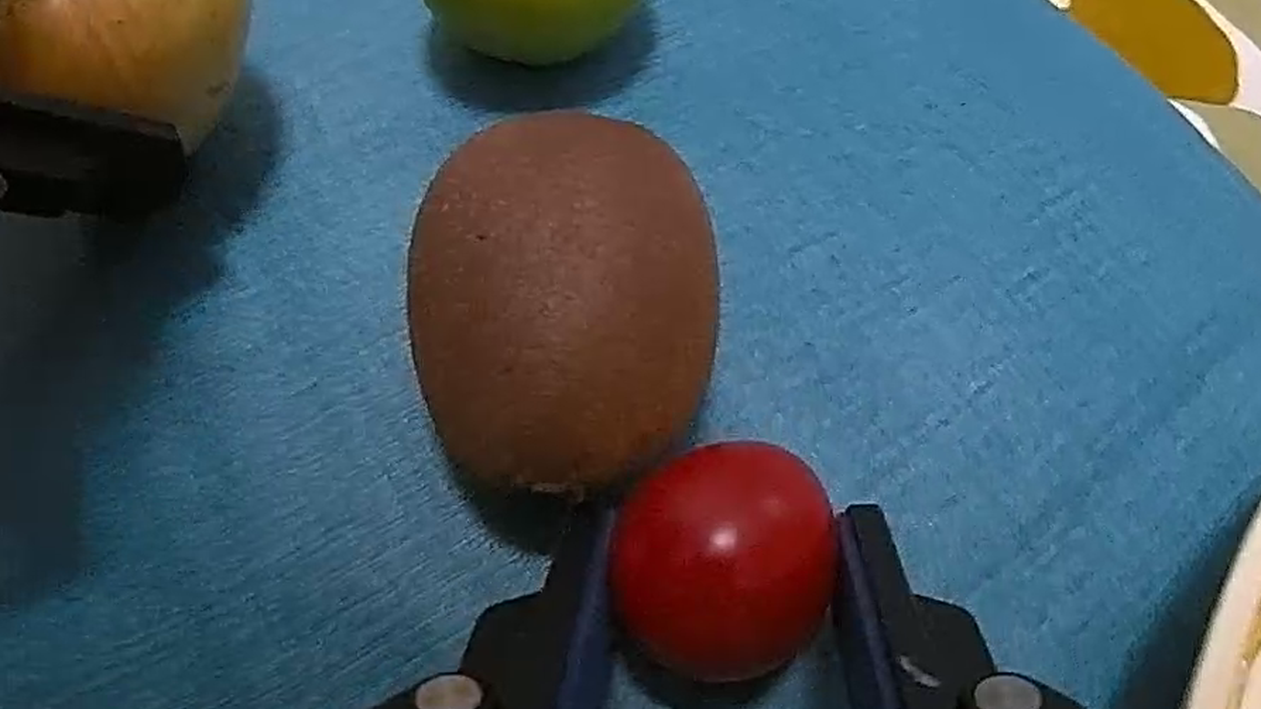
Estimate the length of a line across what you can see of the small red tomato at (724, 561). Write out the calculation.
True size ≈ 3.3 cm
Edge pixels: (724, 442), (724, 684)
Apparent size = 684 - 442 = 242 px
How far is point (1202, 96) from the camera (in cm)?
49.1
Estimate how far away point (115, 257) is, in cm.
14.6
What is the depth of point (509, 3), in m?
0.156
